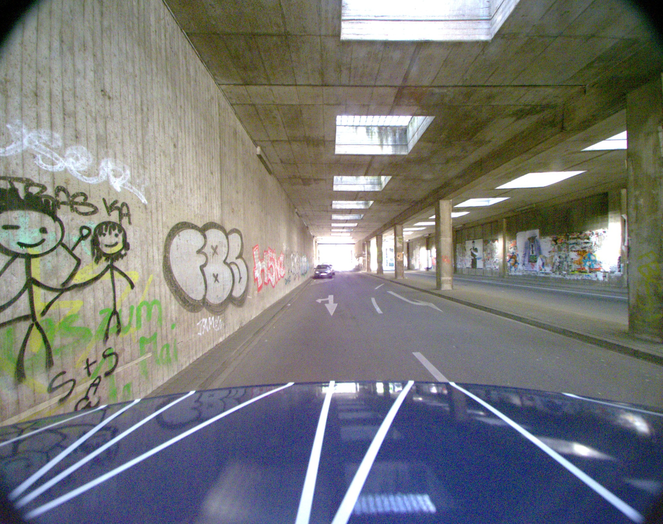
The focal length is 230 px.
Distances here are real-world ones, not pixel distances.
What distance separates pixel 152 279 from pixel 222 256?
182 centimetres

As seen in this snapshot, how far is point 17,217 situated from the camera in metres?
1.57

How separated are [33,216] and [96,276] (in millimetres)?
643

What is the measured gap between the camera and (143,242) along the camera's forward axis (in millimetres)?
2668

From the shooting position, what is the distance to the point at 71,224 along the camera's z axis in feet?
6.26

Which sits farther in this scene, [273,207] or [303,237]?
[303,237]

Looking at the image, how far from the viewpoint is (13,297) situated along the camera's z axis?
1571mm

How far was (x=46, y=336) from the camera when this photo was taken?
1744 mm

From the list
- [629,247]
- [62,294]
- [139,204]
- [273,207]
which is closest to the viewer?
[62,294]

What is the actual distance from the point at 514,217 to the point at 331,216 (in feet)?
43.5

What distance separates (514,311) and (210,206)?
8.06 meters

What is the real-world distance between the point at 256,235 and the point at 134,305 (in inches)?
171

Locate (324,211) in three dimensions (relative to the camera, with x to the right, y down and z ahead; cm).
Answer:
(-56, -343, 1495)

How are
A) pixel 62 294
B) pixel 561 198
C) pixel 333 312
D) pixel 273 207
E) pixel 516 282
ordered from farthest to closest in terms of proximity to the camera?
pixel 516 282 → pixel 561 198 → pixel 273 207 → pixel 333 312 → pixel 62 294

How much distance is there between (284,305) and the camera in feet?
29.6

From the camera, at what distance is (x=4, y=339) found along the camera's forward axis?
1512 mm

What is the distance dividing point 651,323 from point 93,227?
736 cm

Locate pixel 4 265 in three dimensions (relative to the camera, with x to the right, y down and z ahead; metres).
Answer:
(-2.16, 0.01, 1.53)

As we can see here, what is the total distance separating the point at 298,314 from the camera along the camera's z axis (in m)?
7.67

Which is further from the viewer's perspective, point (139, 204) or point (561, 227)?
point (561, 227)

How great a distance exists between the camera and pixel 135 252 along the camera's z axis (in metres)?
2.56

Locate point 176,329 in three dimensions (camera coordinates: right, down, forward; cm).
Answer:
(-212, 88, 316)

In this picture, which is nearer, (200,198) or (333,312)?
(200,198)
